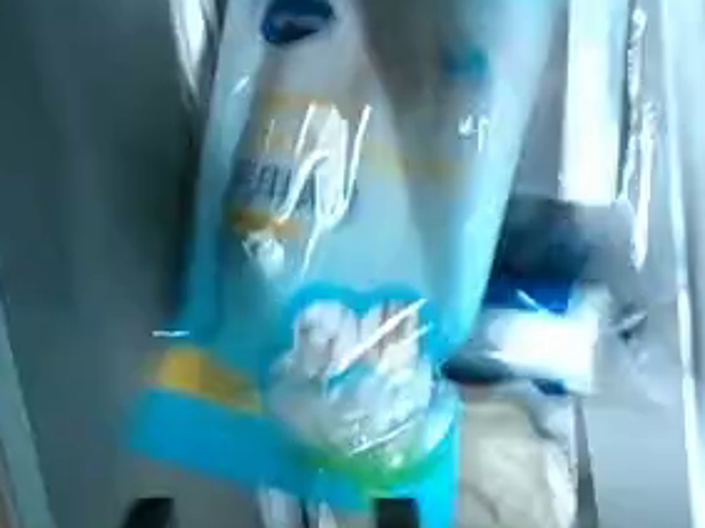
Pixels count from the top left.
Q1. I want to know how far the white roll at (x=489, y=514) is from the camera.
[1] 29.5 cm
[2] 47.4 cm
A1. 1

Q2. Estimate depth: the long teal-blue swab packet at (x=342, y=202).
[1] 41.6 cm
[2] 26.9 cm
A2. 2

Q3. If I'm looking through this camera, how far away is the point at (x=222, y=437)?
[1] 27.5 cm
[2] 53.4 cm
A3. 1

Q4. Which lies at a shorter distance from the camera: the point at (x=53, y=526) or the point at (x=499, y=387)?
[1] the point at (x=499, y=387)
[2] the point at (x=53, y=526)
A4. 2

